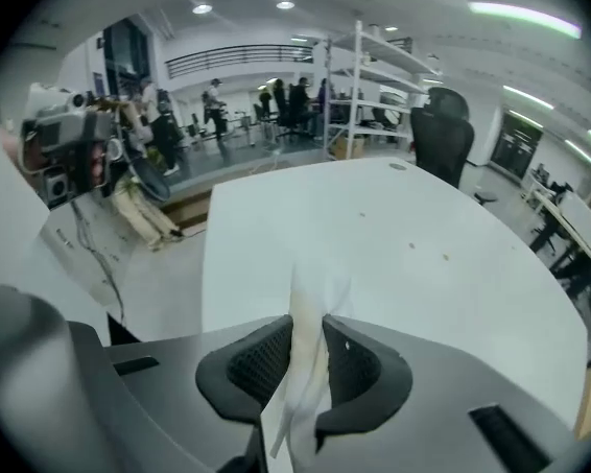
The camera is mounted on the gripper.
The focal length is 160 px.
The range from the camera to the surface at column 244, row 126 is 377.2 cm.
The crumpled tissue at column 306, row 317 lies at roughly 10.7 cm from the camera.
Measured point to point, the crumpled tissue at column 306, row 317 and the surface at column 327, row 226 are 14.6 cm apart.
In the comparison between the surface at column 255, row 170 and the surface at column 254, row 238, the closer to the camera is the surface at column 254, row 238.
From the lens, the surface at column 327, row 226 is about 22.6 cm away.
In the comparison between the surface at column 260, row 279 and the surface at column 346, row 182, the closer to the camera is the surface at column 260, row 279.
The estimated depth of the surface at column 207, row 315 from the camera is 14.0 cm.
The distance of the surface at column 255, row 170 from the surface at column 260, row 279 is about 212.9 cm.
